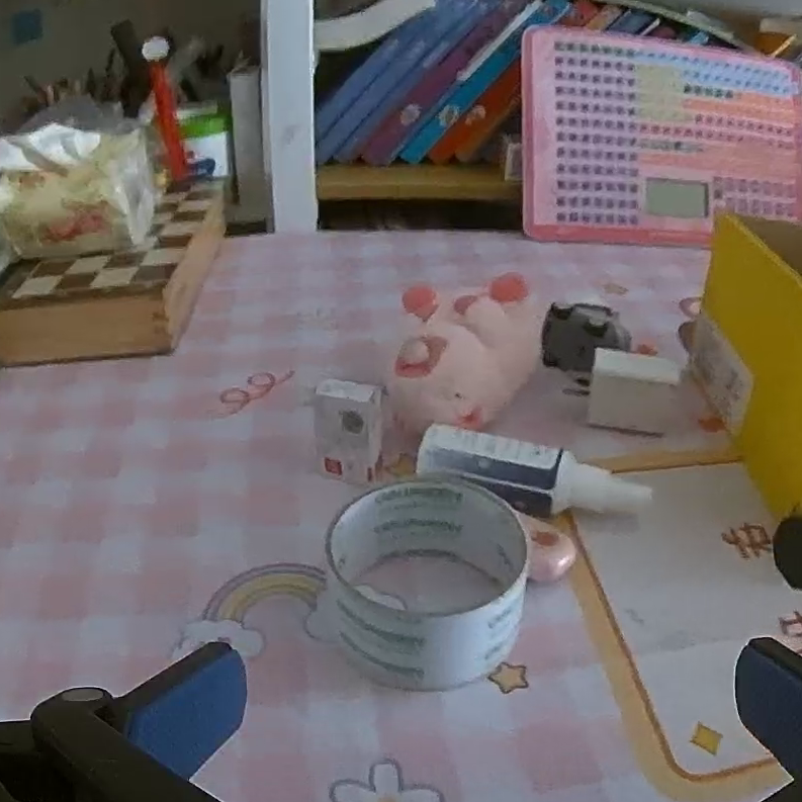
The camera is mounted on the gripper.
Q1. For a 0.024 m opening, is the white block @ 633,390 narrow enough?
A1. No

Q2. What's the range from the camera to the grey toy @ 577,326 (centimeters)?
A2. I'd estimate 48.4 cm.

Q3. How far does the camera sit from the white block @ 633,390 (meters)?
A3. That's 0.436 m.

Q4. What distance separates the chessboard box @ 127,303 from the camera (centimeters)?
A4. Its depth is about 46.7 cm.

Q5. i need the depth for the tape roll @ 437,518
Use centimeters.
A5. 34.7 cm from the camera.

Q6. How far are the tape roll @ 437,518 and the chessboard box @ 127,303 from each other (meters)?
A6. 0.288 m or so.

